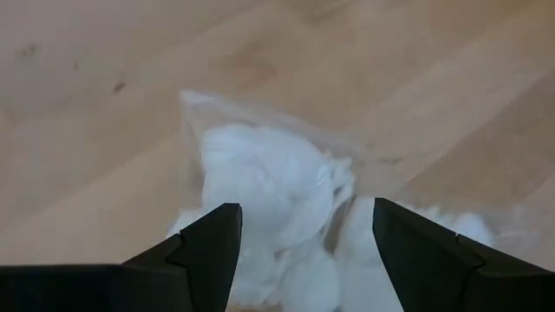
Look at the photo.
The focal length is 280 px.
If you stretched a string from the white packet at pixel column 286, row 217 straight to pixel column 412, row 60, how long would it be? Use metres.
It comes to 0.131 m.
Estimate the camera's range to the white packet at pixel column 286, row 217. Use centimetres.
Estimated at 12.7 cm.
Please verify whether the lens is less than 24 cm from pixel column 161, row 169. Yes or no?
yes
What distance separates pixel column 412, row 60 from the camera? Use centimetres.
About 17.8 cm.
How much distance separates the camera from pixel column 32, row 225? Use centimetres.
13.0 cm.
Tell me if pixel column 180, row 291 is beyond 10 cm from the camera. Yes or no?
no
